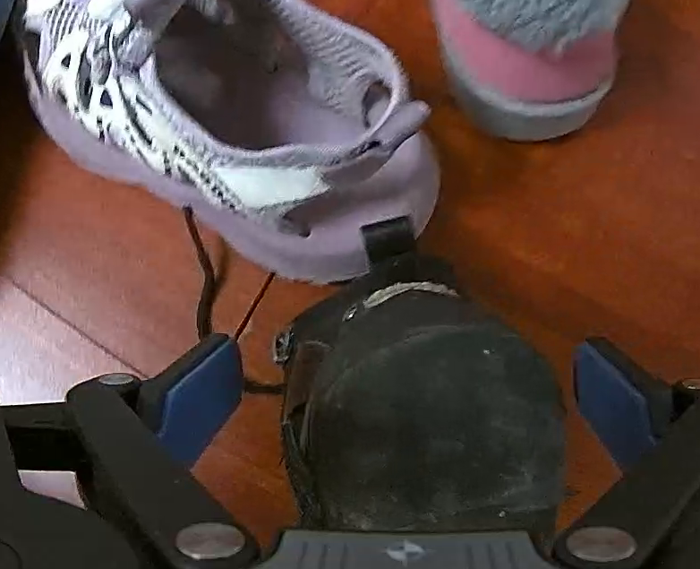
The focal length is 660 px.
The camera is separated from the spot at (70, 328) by 27.1 cm.
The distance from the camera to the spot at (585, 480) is 25.4 cm.
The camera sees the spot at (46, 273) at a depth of 27.7 cm.
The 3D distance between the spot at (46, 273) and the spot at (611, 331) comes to 25.6 cm.
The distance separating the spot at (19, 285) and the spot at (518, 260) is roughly 22.7 cm.
